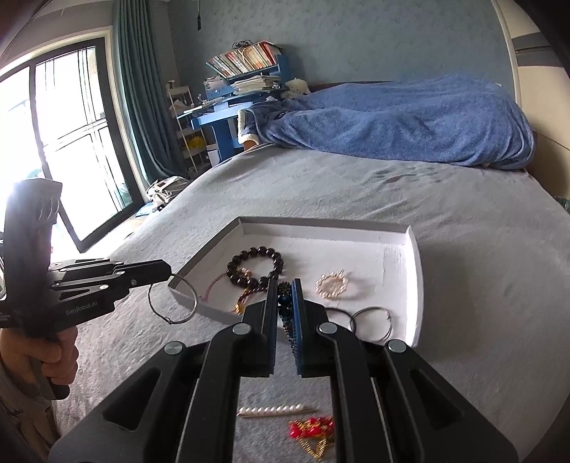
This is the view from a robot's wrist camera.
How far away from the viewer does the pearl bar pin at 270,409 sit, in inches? around 5.8 inches
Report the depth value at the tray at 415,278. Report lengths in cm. around 20.8 centimeters
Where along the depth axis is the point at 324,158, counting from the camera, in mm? around 791 millimeters
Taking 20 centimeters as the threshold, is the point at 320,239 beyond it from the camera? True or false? true
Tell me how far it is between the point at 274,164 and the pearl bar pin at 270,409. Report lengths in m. around 0.760 meters
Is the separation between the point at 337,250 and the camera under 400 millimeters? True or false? true
